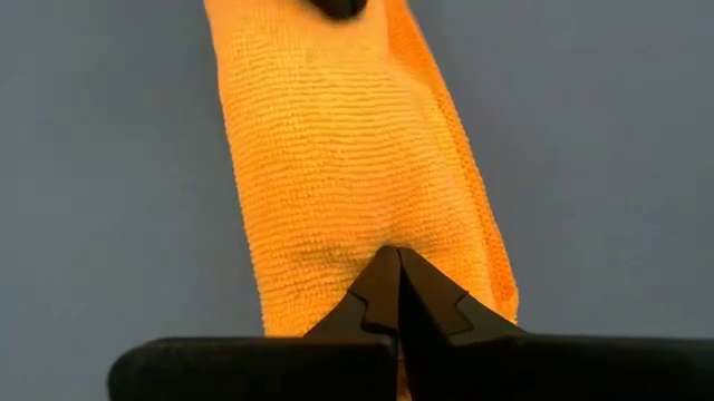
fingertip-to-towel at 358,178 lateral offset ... left 1 cm
